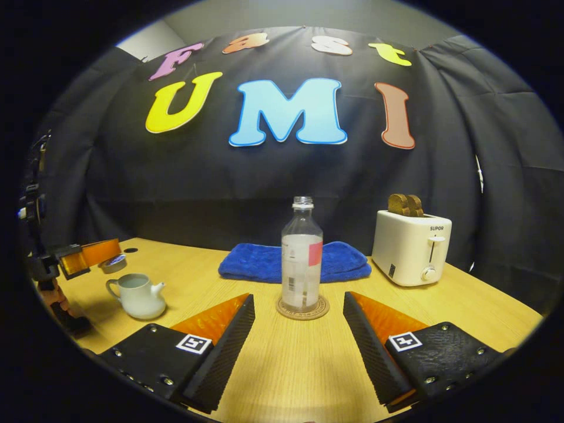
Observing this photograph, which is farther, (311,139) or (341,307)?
(311,139)

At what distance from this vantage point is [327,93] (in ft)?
1.655

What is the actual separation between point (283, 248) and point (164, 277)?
0.322m

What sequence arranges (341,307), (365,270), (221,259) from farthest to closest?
(221,259) → (365,270) → (341,307)

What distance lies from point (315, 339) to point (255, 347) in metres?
0.082

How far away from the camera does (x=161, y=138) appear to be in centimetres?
54.6

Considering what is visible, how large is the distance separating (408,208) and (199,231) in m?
0.618

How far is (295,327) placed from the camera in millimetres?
223

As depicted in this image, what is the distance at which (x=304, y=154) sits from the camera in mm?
527

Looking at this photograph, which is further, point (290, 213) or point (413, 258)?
point (290, 213)

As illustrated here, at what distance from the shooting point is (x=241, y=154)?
539 millimetres

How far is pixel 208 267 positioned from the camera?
0.442m

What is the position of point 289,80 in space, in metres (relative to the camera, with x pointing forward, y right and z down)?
(0.508, 0.015, -0.531)

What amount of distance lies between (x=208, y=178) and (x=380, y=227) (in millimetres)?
534

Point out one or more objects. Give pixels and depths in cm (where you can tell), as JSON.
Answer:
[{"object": "folded blue towel", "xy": [272, 262], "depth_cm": 43.0}, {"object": "pale wood-grain desk", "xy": [296, 364]}, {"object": "cream two-slot toaster", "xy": [412, 247], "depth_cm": 28.5}]

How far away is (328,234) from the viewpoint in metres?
0.548

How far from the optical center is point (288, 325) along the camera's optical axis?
228mm

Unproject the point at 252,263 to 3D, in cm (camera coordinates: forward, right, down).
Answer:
(41.9, -7.0, 13.8)
